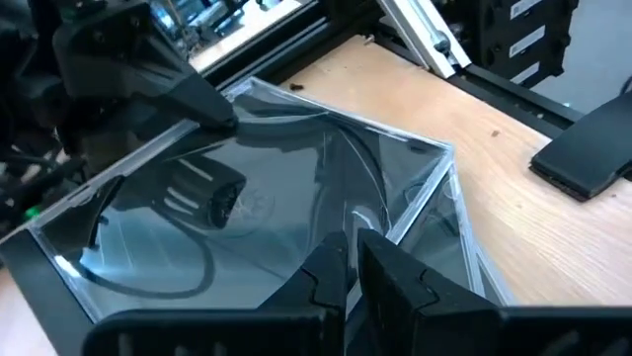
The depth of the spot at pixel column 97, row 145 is one hundred seventy-three millimetres.
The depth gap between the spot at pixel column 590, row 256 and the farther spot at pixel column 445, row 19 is two hundred two millimetres.
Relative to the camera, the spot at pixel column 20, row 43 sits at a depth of one hundred forty-seven millimetres.
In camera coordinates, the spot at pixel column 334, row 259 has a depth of eighty millimetres.
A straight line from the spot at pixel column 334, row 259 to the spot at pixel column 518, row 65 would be three hundred eighty millimetres long.
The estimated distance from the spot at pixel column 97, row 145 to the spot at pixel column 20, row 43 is fifty-five millimetres.
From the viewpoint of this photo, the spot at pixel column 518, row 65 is three hundred fifty-three millimetres away.
